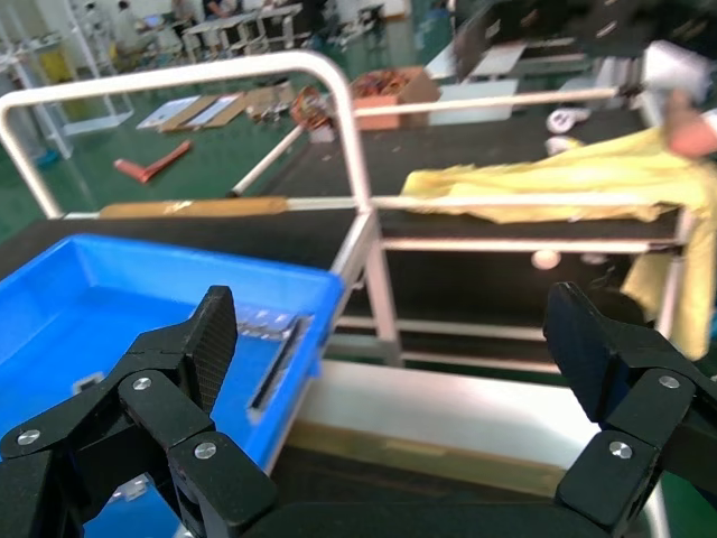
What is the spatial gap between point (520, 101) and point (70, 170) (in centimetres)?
391.9

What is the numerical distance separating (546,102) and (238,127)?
3.720 meters

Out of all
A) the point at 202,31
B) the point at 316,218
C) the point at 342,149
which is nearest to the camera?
the point at 316,218

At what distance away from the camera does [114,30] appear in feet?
19.301

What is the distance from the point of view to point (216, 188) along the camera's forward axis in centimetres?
370.6

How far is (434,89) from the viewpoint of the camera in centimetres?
199.9

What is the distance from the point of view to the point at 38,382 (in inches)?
19.59

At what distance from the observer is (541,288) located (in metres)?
1.448

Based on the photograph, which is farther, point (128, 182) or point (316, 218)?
point (128, 182)

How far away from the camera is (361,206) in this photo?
761 millimetres

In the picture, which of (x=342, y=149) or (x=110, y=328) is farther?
(x=342, y=149)

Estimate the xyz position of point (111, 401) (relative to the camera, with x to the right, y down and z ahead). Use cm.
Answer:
(-5.4, 2.9, 10.7)

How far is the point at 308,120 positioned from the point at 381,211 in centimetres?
63.8

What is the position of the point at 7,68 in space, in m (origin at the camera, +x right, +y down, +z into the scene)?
(-3.252, -1.852, 4.505)

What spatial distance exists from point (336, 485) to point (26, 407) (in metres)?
0.359

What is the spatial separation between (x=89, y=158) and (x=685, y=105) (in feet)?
14.855

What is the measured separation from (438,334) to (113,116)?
202.28 inches

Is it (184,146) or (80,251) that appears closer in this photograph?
(80,251)

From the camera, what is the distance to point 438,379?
0.748 metres

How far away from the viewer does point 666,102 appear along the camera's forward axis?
1233 millimetres

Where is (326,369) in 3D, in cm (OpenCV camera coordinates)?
(-5.1, 16.1, 78.1)

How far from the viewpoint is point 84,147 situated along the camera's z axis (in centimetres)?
455.2

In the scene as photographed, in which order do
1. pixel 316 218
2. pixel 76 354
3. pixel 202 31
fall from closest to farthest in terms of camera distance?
pixel 76 354 → pixel 316 218 → pixel 202 31
